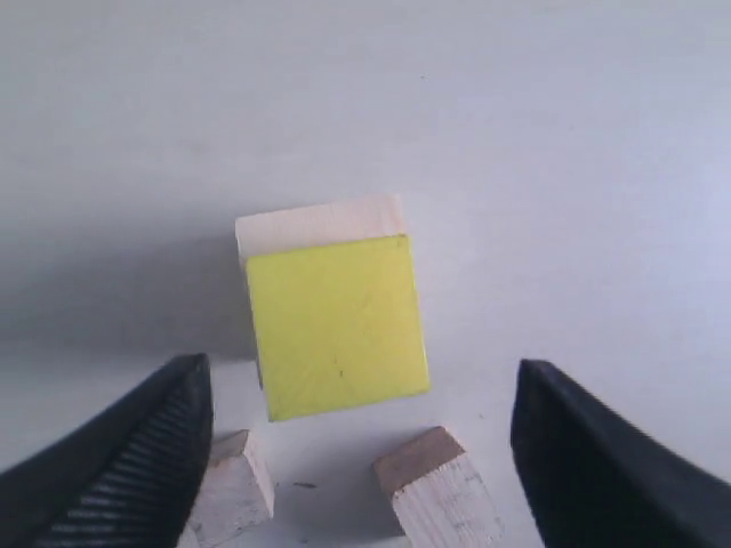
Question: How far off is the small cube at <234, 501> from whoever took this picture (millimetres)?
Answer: 293 millimetres

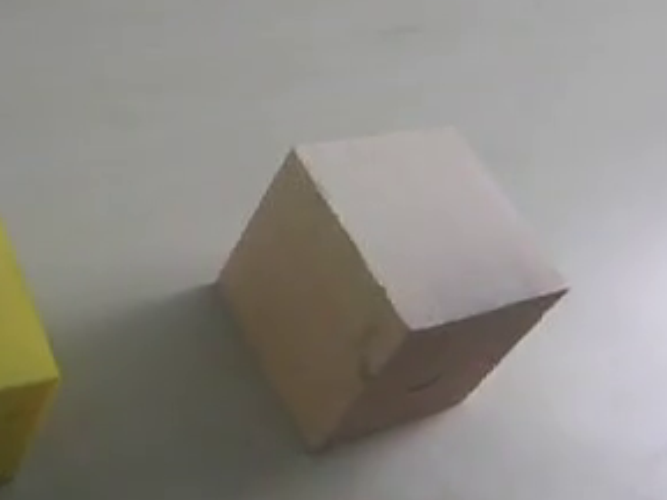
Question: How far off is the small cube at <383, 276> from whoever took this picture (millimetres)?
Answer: 367 millimetres

